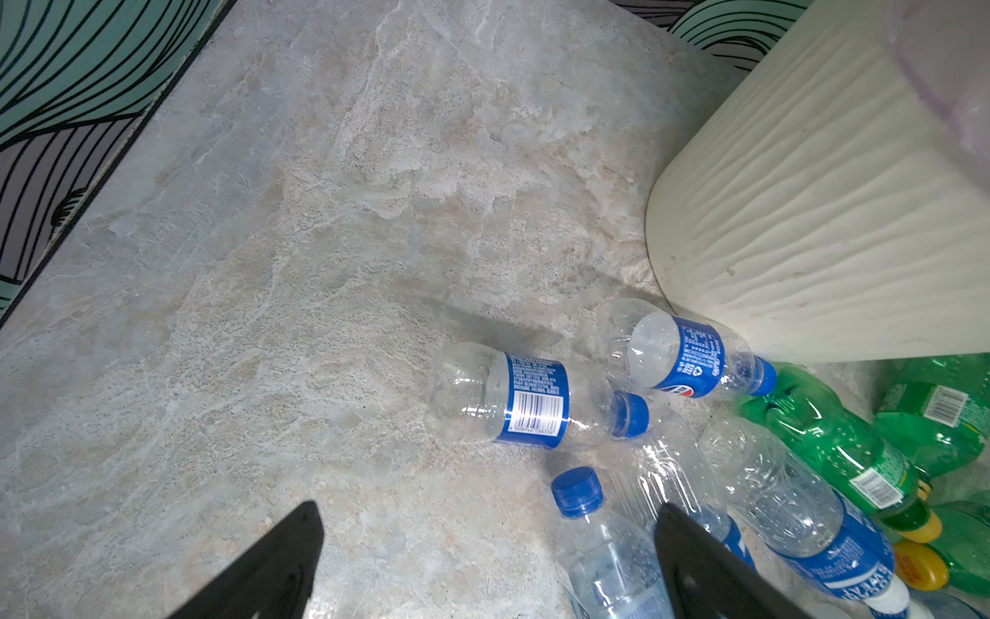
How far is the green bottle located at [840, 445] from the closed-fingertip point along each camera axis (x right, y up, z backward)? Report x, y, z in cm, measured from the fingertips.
(26.7, -3.8, -16.6)
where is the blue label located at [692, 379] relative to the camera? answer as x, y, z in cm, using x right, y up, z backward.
(15.1, -4.2, -25.4)
